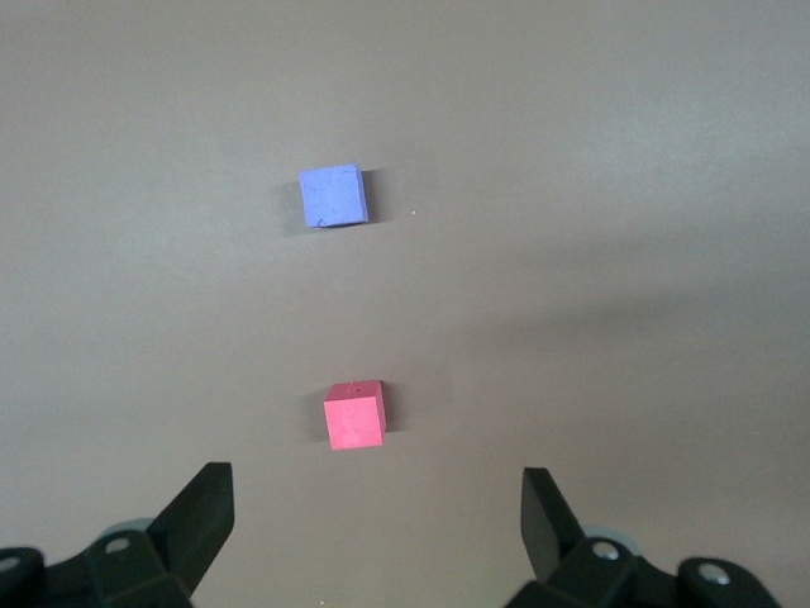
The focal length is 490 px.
Q: Considering only straight-line distance, is the block near 333,193 within 30 inches of the gripper's fingertips? Return a boolean.
A: true
Q: In the direction the gripper is pointing, would moving 33 inches leave the fingertips short of the red-pink cube near 356,412? Return a boolean.
A: false
Q: Which sideways direction is toward the red-pink cube near 356,412 for the gripper, left or right?
A: left
Q: Toward the red-pink cube near 356,412 in the image: is the block near 333,193 moved up or down?
A: down
